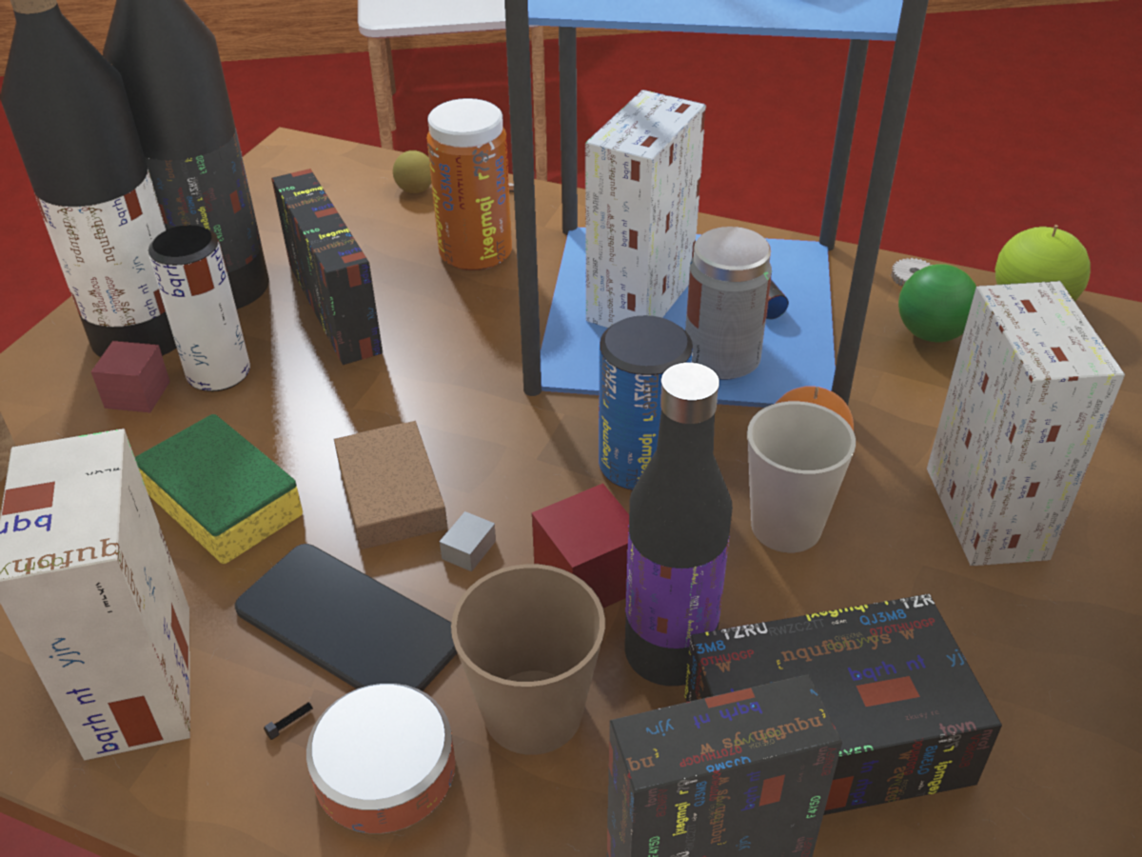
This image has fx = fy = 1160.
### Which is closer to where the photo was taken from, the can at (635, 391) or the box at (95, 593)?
the box

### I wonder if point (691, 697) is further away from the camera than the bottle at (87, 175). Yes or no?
no

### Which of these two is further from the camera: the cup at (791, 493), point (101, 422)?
point (101, 422)

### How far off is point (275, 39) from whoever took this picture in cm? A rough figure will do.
355 cm

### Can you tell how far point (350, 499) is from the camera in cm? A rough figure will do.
84 cm

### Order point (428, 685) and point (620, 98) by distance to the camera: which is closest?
point (428, 685)

